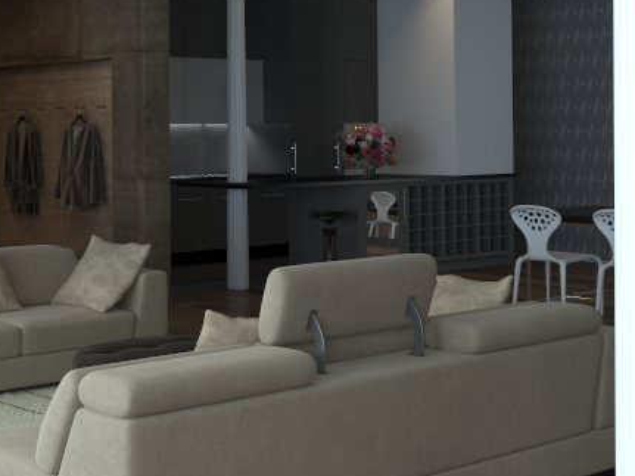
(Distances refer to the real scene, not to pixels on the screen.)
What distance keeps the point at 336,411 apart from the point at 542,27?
10664mm

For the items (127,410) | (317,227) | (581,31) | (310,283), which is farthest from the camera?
(581,31)

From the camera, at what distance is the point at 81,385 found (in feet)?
12.6

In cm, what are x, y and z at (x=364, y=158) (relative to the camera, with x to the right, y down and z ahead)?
(44, -75, 1245)

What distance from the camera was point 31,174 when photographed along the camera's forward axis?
37.2ft

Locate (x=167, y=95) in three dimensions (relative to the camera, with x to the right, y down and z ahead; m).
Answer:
(-1.19, -1.13, 10.28)

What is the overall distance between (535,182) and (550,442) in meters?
9.57

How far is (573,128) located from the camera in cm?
1412

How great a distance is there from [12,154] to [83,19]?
1.62 meters

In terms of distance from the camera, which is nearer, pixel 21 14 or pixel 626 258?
pixel 626 258

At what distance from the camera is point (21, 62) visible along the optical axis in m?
11.3

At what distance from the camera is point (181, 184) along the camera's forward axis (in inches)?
459

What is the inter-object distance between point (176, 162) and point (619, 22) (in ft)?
40.8

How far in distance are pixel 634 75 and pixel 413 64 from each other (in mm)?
11288

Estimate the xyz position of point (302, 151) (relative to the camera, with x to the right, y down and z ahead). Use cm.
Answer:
(-16, -97, 1462)

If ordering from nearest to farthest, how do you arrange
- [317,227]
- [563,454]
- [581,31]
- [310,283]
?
[310,283]
[563,454]
[317,227]
[581,31]

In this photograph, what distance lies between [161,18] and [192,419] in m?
6.80

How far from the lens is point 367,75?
50.3 feet

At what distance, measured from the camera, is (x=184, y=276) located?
12.6 metres

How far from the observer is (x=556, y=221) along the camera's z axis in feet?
32.0

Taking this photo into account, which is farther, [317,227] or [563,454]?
[317,227]

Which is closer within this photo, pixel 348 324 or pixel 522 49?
pixel 348 324

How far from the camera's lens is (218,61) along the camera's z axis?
14.2m
